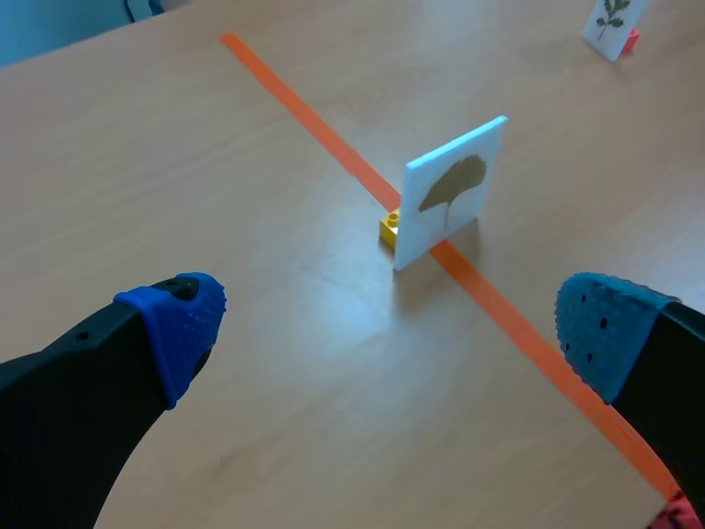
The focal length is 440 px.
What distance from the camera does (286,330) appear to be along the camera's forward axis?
1.003 ft

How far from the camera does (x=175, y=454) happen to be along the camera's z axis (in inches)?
10.51

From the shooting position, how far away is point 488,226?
346 millimetres

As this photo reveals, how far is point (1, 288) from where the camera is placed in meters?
0.325

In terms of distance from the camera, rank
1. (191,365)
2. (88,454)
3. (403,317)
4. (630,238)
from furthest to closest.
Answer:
(630,238) → (403,317) → (191,365) → (88,454)

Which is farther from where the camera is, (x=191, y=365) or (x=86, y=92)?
(x=86, y=92)

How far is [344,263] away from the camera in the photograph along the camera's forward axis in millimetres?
331

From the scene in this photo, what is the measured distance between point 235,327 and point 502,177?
0.822ft

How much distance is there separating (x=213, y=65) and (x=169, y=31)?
8.5 centimetres

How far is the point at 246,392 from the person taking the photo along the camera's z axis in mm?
285

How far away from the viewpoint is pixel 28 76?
44.5cm

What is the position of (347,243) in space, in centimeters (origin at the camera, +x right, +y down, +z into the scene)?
(-0.7, -2.3, 34.0)

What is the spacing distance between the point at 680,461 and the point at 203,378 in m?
0.269

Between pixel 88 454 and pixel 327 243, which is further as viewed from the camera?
pixel 327 243

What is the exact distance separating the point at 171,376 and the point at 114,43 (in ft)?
1.695

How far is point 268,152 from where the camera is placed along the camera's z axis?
388 mm

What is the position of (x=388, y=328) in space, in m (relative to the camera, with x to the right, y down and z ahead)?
(0.023, 0.040, 0.305)
